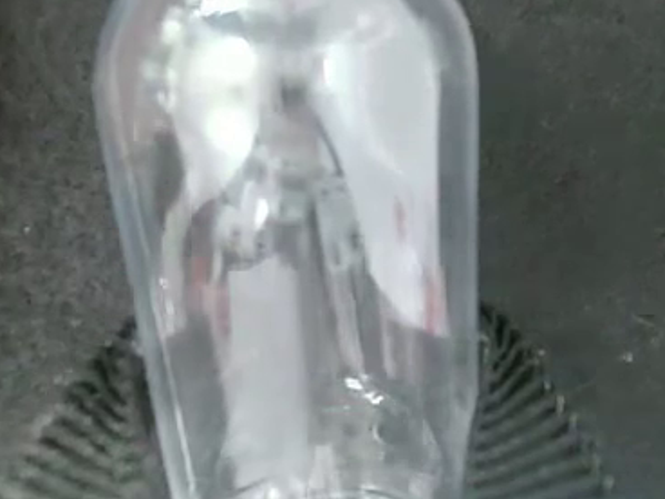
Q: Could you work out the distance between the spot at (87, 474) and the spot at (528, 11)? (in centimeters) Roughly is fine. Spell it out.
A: Ten centimetres
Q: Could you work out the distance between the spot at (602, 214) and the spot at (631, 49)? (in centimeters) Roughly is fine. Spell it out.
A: Three centimetres
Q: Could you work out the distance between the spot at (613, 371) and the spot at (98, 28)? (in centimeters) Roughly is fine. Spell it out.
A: Eleven centimetres
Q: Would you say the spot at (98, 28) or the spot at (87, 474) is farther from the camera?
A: The spot at (98, 28)
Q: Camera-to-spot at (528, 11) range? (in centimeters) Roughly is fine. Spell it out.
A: Fourteen centimetres
